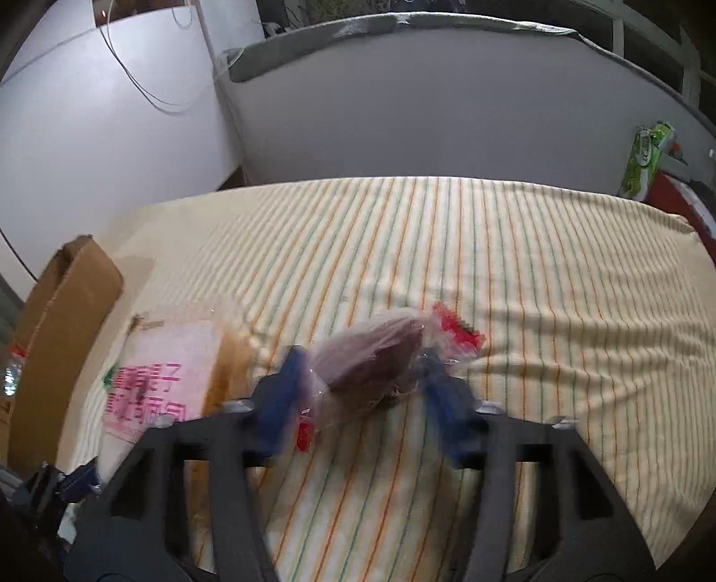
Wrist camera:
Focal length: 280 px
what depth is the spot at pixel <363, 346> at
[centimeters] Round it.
10 cm, roughly.
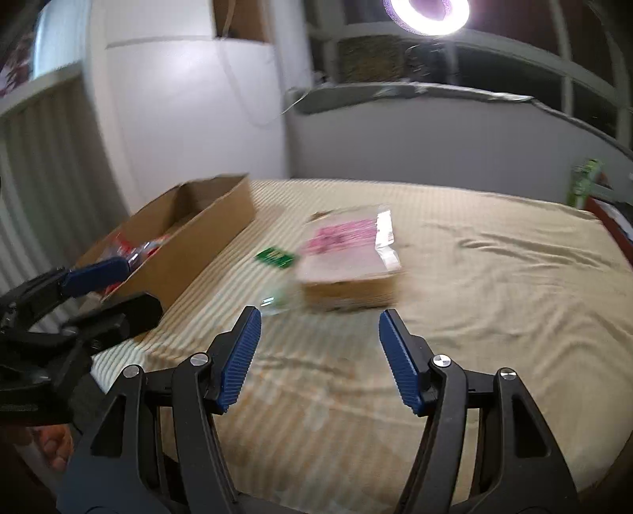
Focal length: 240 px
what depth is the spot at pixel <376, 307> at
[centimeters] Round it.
19 cm, roughly.
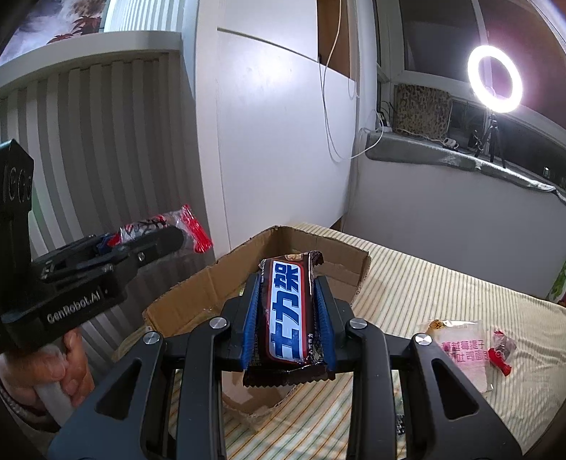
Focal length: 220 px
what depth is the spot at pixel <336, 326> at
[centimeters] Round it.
8 cm, roughly.
